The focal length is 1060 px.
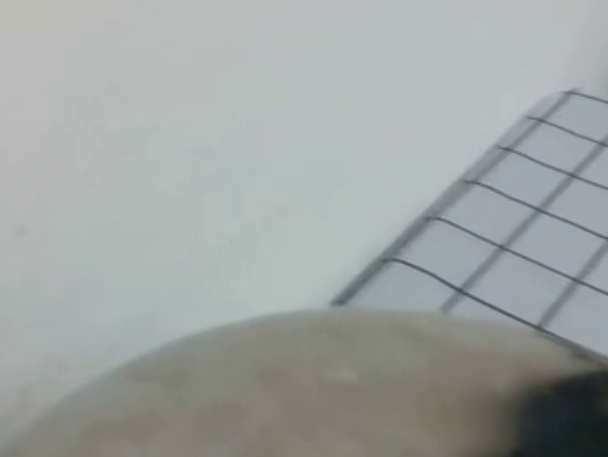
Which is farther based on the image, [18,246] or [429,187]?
[429,187]

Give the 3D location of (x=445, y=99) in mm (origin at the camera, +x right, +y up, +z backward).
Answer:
(68, 63, -536)

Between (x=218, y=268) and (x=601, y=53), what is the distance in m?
0.454

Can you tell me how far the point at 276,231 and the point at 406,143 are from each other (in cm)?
11.5

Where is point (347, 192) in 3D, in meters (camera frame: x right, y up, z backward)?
(0.019, 0.016, -0.469)

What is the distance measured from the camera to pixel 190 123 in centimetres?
34.1

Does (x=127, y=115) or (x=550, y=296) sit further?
(x=550, y=296)

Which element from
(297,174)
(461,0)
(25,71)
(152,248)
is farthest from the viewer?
(461,0)

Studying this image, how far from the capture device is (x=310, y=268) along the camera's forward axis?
1.515ft

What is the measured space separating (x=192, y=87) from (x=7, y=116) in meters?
0.082

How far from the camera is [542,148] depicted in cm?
64.1

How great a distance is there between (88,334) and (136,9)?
0.100m

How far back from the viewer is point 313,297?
0.478 metres

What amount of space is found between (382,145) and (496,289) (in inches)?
3.68

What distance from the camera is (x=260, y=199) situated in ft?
1.312

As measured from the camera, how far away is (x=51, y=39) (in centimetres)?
27.3

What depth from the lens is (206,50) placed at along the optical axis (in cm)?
33.7

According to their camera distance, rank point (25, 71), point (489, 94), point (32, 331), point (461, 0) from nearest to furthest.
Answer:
point (25, 71) → point (32, 331) → point (461, 0) → point (489, 94)

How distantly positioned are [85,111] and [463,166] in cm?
33.5

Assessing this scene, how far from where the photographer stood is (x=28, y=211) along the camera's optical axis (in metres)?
0.284

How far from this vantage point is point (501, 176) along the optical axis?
60.7 centimetres

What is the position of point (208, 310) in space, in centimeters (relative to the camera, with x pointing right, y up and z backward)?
(-3.5, -3.0, -39.0)

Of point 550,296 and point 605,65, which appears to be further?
point 605,65
